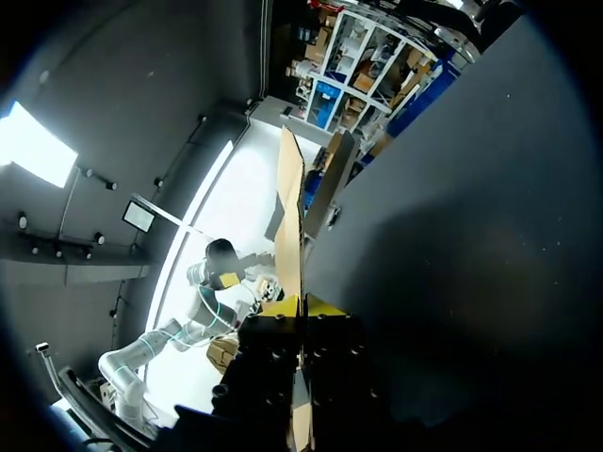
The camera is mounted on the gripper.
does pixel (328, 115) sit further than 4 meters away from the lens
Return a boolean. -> false
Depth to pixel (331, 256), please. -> About 0.53 meters.
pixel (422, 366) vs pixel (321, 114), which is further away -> That's pixel (321, 114).
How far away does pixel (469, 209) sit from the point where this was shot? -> Looks like 0.13 meters.
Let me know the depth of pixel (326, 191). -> The depth is 2.02 meters.
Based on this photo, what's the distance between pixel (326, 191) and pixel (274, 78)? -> roughly 3.00 meters
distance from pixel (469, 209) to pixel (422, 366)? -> Around 0.14 meters.
